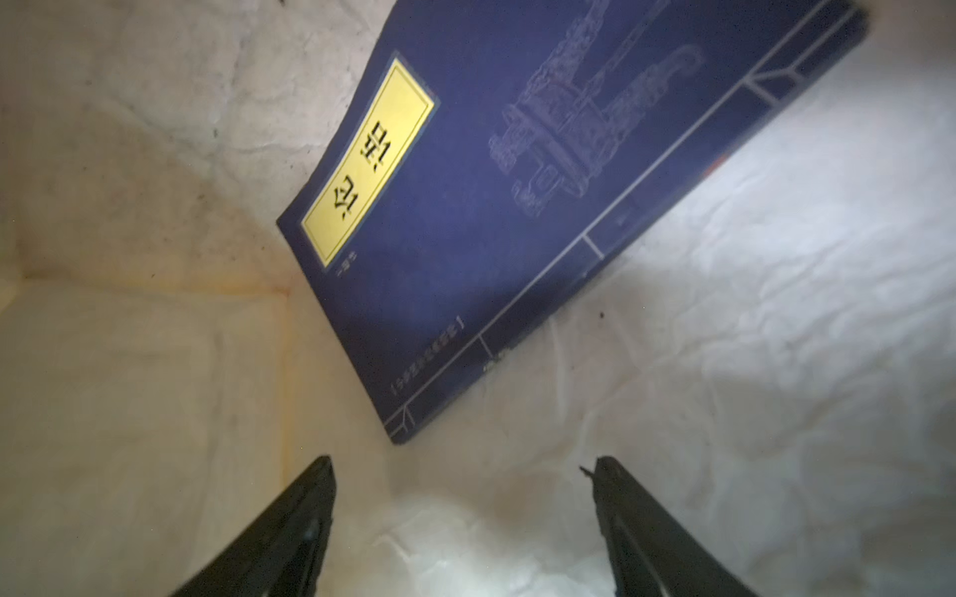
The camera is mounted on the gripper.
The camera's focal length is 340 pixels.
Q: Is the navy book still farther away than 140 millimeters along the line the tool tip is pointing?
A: nope
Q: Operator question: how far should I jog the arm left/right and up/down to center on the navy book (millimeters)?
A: 21 millimeters right; 86 millimeters up
